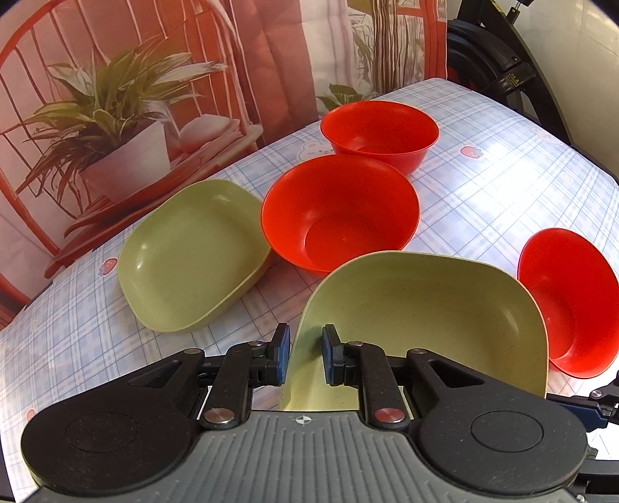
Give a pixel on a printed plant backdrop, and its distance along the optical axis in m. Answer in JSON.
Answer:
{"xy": [116, 97], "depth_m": 0.266}

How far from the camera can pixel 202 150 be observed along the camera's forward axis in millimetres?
405

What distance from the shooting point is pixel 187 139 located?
37.8 centimetres

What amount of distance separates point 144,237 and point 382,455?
28.0 cm

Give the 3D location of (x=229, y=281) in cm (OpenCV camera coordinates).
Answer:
(-6.2, 1.8, 23.5)

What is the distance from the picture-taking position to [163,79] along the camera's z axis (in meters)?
0.291

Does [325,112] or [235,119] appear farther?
[325,112]

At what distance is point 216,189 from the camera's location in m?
0.269

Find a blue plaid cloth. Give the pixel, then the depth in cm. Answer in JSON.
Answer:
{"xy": [503, 182], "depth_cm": 24.6}

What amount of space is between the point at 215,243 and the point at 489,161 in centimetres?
31.2

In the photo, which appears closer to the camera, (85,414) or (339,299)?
(85,414)

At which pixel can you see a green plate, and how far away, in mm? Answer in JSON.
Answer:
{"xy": [418, 321], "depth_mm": 147}

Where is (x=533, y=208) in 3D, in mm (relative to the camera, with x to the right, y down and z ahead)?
(239, -53, 223)

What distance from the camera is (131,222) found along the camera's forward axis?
40.8 centimetres

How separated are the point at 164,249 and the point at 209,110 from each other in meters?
0.238

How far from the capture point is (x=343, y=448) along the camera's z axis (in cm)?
4.7

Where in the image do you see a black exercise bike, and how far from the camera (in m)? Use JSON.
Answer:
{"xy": [499, 58], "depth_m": 0.431}

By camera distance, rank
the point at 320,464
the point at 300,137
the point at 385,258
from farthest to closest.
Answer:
the point at 300,137 > the point at 385,258 > the point at 320,464

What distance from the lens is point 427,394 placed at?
67mm

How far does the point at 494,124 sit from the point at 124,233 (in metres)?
0.518

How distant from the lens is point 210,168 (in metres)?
0.434
